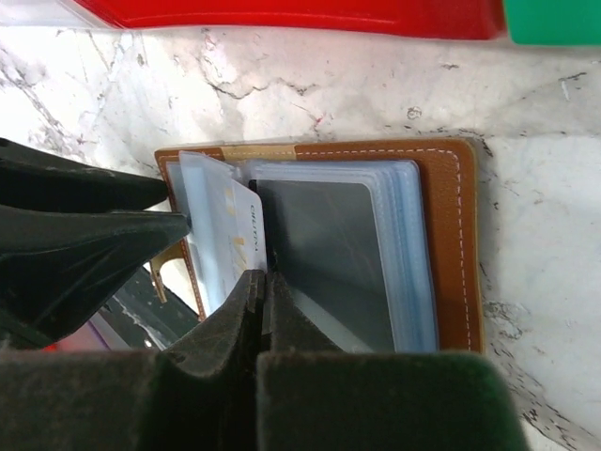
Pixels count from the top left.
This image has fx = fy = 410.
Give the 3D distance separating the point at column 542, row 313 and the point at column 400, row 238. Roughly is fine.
The distance is about 4 cm.
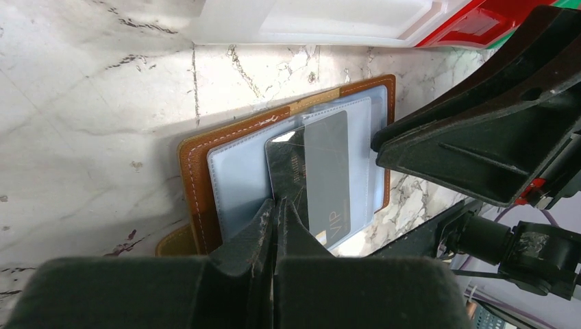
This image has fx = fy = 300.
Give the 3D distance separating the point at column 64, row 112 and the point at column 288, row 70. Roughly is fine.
The distance is about 9 cm.
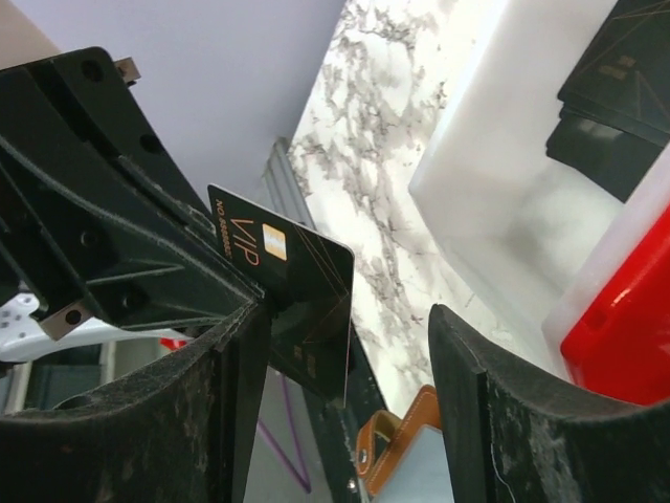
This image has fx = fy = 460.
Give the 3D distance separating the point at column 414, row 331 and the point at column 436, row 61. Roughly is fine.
The distance is about 22 cm.
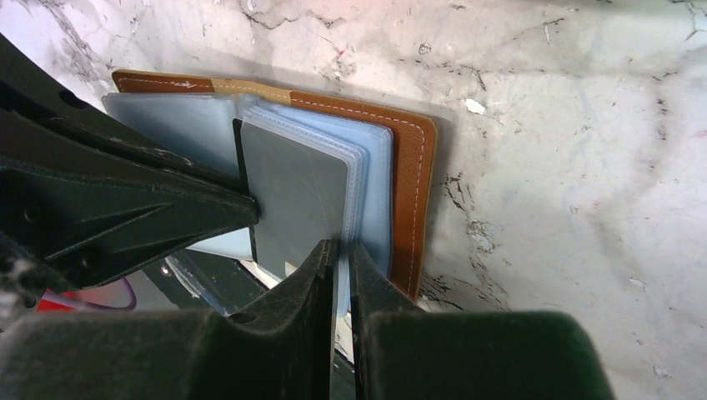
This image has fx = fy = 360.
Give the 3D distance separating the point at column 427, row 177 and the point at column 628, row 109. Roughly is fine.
The distance is about 6 cm.
